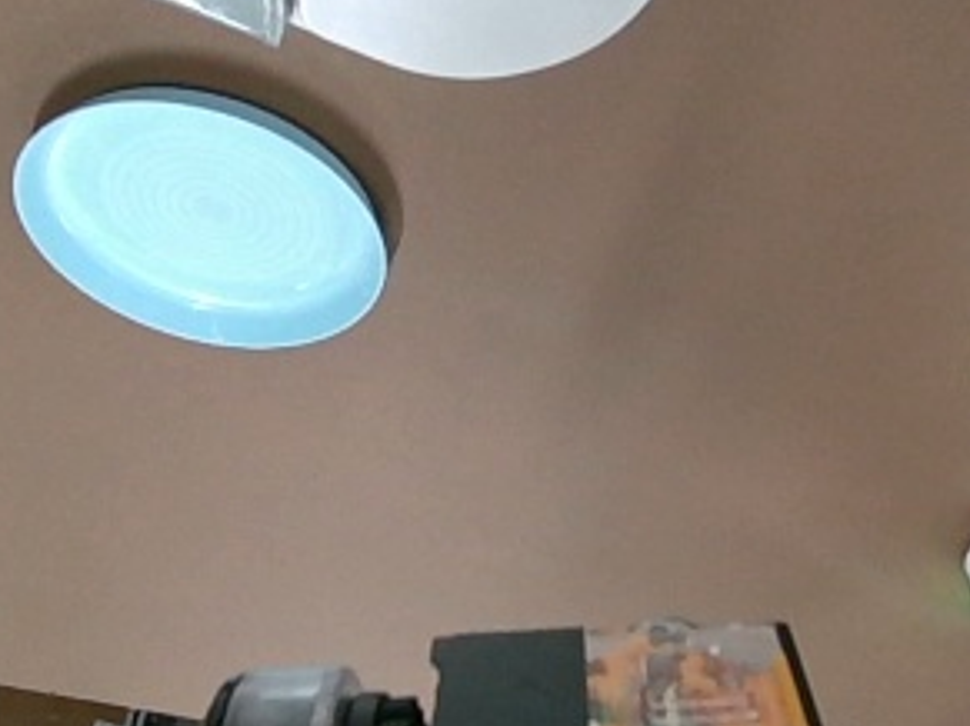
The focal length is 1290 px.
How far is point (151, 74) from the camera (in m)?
0.590
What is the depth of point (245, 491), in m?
0.894
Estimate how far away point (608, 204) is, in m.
0.640
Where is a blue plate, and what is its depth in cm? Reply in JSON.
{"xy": [188, 211], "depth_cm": 66.1}
